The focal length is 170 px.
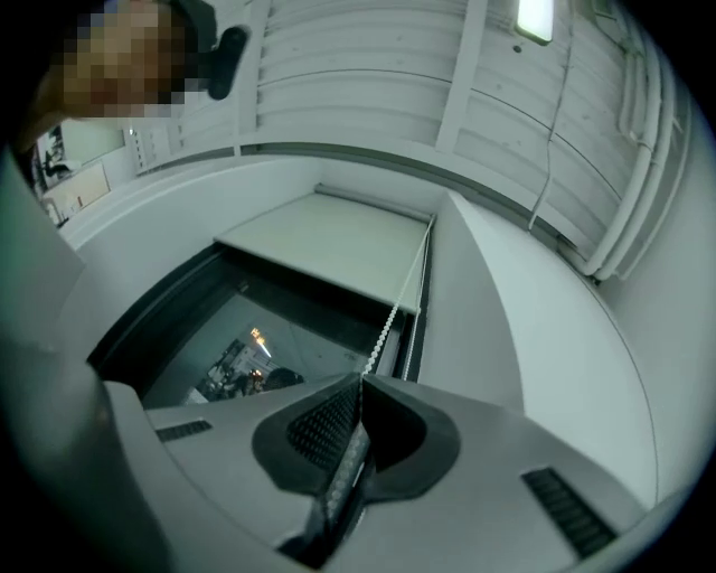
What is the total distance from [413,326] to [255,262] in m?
0.52

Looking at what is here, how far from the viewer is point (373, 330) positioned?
1.333 ft

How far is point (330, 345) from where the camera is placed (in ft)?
1.17

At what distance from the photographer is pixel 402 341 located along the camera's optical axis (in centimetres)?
37.9

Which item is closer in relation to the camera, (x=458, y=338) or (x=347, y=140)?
(x=458, y=338)

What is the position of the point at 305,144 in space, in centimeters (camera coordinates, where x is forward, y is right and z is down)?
(104.5, -40.7, -108.1)

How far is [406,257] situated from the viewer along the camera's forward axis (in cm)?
58.8

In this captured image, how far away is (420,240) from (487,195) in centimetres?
69.5

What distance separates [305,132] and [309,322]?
1218 millimetres

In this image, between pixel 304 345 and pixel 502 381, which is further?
pixel 304 345

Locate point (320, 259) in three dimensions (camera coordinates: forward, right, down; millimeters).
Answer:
(499, -116, -80)

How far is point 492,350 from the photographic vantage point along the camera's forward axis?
0.467 feet

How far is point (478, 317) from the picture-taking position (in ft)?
0.64

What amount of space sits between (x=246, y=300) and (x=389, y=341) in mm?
375

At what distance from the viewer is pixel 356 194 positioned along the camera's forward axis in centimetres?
90.7

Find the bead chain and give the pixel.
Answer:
[392, 318]

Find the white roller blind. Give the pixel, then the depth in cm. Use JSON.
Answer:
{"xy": [326, 246], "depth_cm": 54.9}

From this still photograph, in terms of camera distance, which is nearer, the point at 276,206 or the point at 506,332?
the point at 506,332

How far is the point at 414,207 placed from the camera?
34.34 inches
